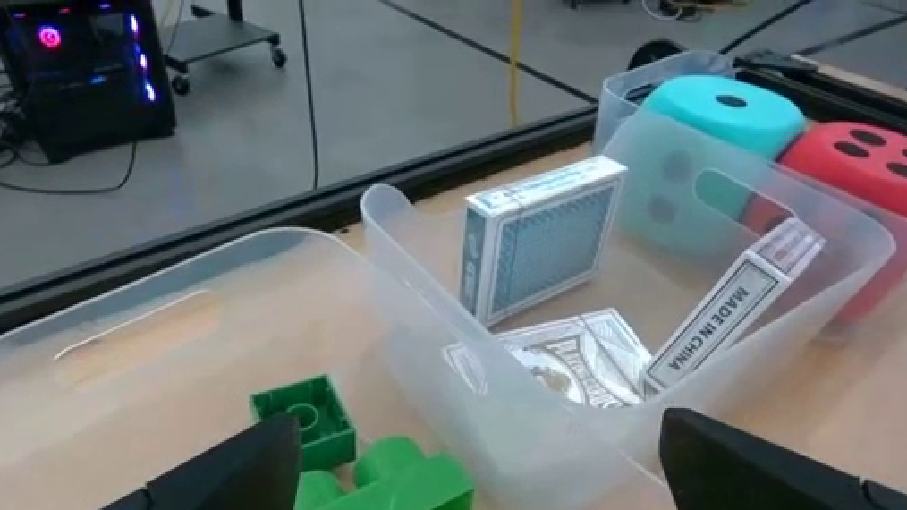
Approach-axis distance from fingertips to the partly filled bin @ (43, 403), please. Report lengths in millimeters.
The partly filled bin @ (43, 403): 122 mm.
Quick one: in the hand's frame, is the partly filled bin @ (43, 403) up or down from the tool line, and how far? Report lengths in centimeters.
Move 5.8 cm down.
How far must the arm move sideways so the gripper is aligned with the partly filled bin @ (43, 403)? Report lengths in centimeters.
17.2 cm to the left, more or less.
